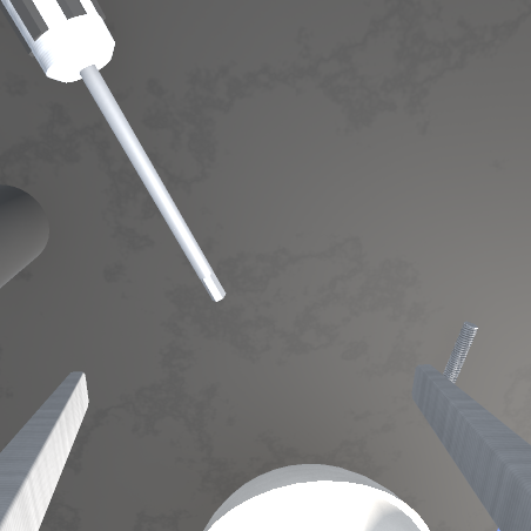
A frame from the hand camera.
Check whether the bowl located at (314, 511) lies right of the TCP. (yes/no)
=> Yes
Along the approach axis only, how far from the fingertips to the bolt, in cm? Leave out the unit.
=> 3.1
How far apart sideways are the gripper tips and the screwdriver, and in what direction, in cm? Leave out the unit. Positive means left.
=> 5.1
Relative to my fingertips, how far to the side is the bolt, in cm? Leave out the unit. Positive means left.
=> -8.6
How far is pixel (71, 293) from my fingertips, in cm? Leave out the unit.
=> 7.4
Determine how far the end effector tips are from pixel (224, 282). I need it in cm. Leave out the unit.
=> 3.9
